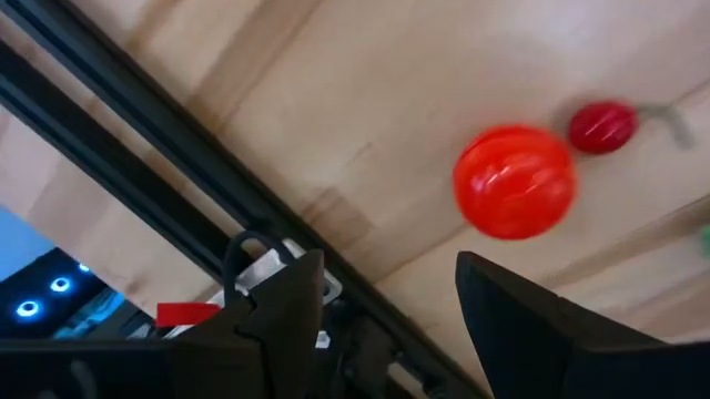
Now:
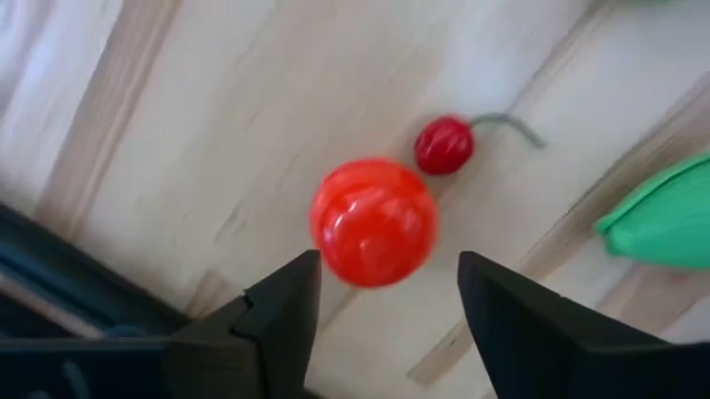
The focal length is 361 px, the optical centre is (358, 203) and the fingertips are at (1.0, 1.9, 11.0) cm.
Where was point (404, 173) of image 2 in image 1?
[557, 143]
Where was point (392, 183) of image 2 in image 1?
[547, 152]
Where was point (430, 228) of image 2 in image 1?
[571, 198]
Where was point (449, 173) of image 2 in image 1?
[603, 154]
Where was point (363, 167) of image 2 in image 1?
[520, 136]
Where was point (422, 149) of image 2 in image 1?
[582, 127]
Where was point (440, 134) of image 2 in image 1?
[606, 115]
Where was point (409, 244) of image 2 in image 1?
[549, 207]
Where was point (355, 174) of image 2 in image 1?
[512, 140]
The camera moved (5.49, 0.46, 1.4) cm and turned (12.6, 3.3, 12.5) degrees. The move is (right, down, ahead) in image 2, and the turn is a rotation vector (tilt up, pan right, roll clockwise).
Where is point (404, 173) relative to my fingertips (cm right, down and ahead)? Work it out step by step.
Same point in image 1: (557, 143)
Lens distortion: small
Without the rotation = (557, 143) rotated by (-12.6, -3.3, -12.5) degrees = (518, 186)
Shift in x = 518 - 404 = 114 px
Pixels from centre = 518 - 358 = 160 px
Depth = (focal length * move right - pixels from centre * move ahead) / shift = (361 * 5.49 - 160 * 1.4) / 114 = (1981.89 - 224) / 114 = 1757.89 / 114 = 15.4 cm
Right of the camera = (x - centre x) * depth / focal length = (404 - 358) * 15.4 / 361 = 2.0 cm
Down from the camera = (y - centre y) * depth / focal length = (173 - 203) * 15.4 / 361 = -1.3 cm
Offset = (right, down, depth) - fingertips = (2.0, -1.3, 15.4) - (1.0, 1.9, 11.0) = (1.0, -3.2, 4.4) cm
Would the fingertips close on that exact spot? no
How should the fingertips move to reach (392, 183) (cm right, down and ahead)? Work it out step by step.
Same point in image 1: (547, 152)
Lens distortion: small
Without the rotation = (547, 152) rotated by (-12.6, -3.3, -12.5) degrees = (512, 196)
Shift in x = 512 - 392 = 120 px
Pixels from centre = 512 - 358 = 154 px
Depth = (focal length * move right - pixels from centre * move ahead) / shift = (361 * 5.49 - 154 * 1.4) / 120 = (1981.89 - 215.6) / 120 = 1766.29 / 120 = 14.7 cm
Right of the camera = (x - centre x) * depth / focal length = (392 - 358) * 14.7 / 361 = 1.4 cm
Down from the camera = (y - centre y) * depth / focal length = (183 - 203) * 14.7 / 361 = -0.8 cm
Offset = (right, down, depth) - fingertips = (1.4, -0.8, 14.7) - (1.0, 1.9, 11.0) = (0.4, -2.7, 3.7) cm
Would the fingertips close on that exact spot? no
